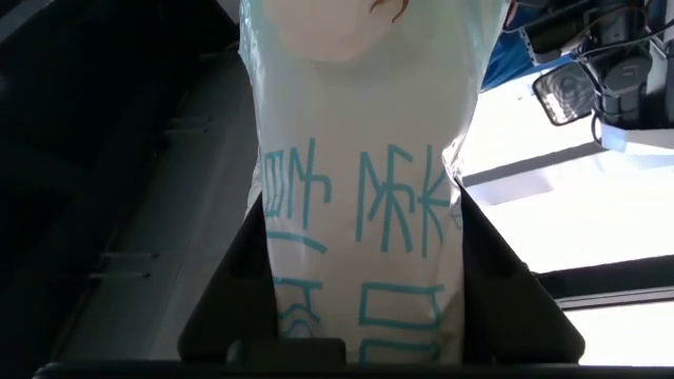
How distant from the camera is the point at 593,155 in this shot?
4.955ft

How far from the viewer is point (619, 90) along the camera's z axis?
1.645ft

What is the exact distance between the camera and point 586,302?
29.3 centimetres

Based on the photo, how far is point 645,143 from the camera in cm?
54.0

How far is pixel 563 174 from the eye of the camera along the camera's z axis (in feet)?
5.18

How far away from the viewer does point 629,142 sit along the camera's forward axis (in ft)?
1.80
